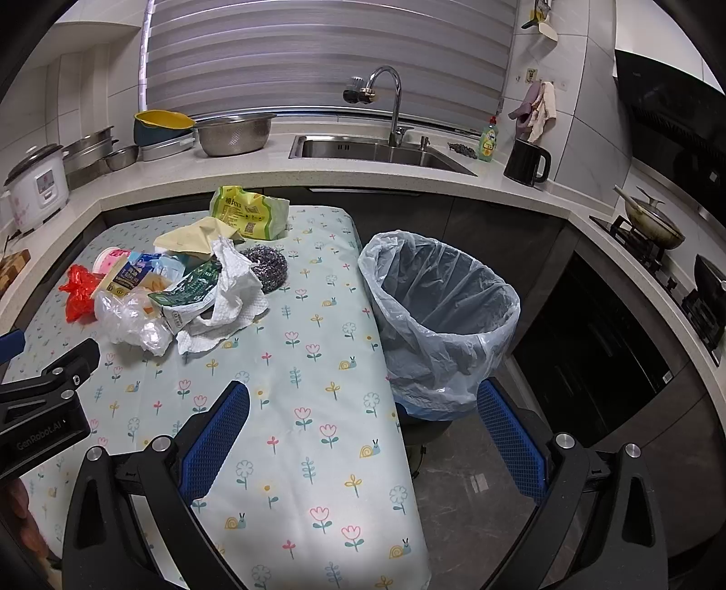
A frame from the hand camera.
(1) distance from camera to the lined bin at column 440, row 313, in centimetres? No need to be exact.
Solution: 57 cm.
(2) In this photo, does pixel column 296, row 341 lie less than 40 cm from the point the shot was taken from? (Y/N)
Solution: Y.
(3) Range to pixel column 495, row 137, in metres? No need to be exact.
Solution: 0.97 m.
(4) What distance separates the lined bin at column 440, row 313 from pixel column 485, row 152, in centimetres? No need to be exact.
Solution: 90 cm.
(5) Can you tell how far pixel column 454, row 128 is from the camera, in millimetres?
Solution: 1107 mm.
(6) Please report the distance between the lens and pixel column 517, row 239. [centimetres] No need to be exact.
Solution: 85 cm.
